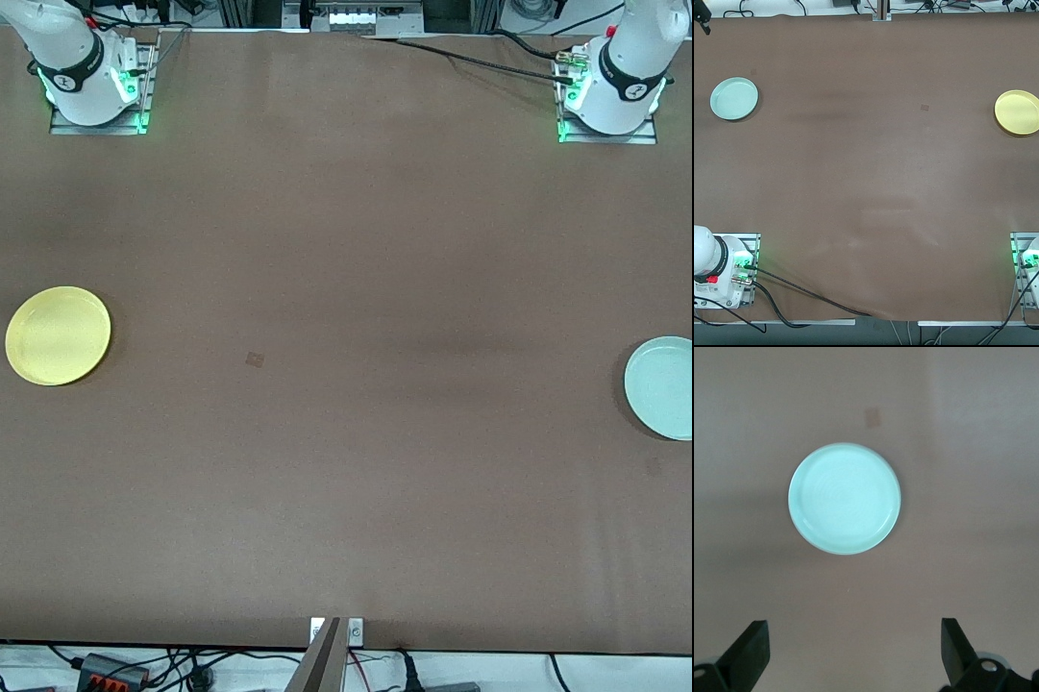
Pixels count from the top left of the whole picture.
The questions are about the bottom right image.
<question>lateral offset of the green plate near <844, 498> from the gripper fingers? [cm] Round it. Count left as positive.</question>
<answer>+4</answer>
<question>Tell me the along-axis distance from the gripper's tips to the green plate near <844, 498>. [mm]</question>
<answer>341</answer>
